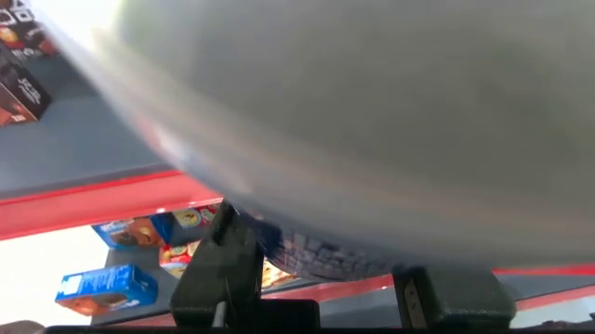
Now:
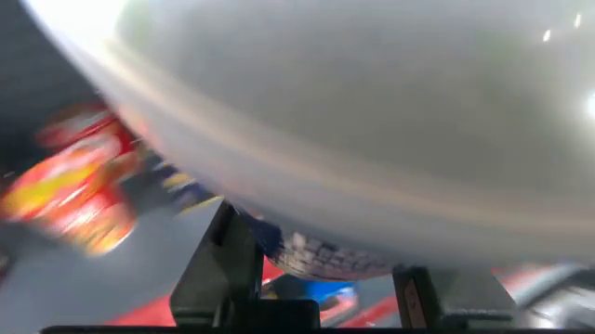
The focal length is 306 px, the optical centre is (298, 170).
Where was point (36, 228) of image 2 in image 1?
[83, 73]
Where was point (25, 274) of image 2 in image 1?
[63, 111]
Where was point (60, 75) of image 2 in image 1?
out of view
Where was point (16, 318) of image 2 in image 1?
[45, 147]
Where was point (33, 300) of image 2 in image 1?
[64, 135]
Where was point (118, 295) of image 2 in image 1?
[146, 150]
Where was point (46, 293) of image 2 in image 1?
[77, 132]
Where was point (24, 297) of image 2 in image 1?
[57, 131]
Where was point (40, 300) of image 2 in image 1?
[70, 137]
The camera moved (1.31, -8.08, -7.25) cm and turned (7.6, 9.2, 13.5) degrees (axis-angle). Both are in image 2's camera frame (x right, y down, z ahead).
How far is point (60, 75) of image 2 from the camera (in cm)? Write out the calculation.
In image 1: out of view, so can't triangulate
Depth ≈ 40.9 cm
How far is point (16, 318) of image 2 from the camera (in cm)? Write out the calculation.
In image 1: (45, 147)
Lens distortion: small
Corrected for the turn = (45, 147) rotated by (-7.6, -9.2, -13.5) degrees = (-48, 264)
Disparity in x = -48 − 16 = -64 px
Pixels from centre = -48 − 298 = -346 px
Depth = (focal length × move right − pixels from centre × move ahead) / disparity = (306 × 1.31 − (-346) × (-7.25)) / (-64) = (400.86 − 2508.5) / (-64) = -2107.64 / (-64) = 32.9 cm
